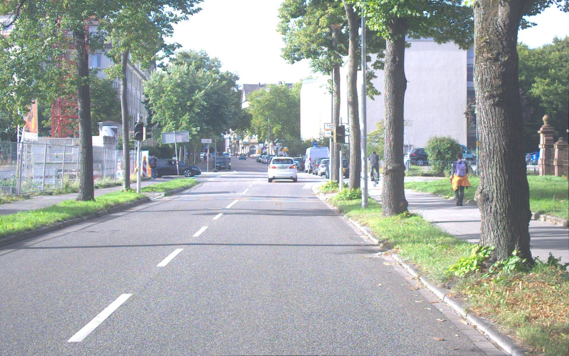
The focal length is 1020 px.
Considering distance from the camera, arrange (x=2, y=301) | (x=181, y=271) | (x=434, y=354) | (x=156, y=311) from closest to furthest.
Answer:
1. (x=434, y=354)
2. (x=156, y=311)
3. (x=2, y=301)
4. (x=181, y=271)

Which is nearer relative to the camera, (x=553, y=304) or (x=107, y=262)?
(x=553, y=304)

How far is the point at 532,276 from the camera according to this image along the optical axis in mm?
10832

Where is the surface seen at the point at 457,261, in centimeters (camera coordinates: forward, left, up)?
(1371, -236, -117)

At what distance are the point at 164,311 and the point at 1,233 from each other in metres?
9.43

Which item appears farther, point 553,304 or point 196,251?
point 196,251

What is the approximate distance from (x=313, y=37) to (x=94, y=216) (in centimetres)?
2006

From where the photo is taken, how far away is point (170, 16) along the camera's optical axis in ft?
107

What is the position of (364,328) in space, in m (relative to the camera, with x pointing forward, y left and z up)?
(9.35, -0.75, -1.41)

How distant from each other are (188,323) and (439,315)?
2.48 meters

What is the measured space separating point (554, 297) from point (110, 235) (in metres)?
12.7

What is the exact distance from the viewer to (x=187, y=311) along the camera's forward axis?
10.1 meters

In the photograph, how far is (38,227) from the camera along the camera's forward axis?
70.4 ft

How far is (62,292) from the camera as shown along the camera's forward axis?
11.8 metres

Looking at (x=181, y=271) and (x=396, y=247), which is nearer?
(x=181, y=271)

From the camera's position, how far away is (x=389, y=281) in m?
13.1

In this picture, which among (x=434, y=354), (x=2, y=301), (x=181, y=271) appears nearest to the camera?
(x=434, y=354)

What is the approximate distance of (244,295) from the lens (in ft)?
37.1

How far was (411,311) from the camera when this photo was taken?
33.8 ft

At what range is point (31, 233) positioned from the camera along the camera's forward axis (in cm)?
2043

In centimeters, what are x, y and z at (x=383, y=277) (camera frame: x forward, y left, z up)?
(1309, -130, -132)

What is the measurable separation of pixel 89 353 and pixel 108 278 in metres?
5.17

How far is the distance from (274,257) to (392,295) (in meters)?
4.65
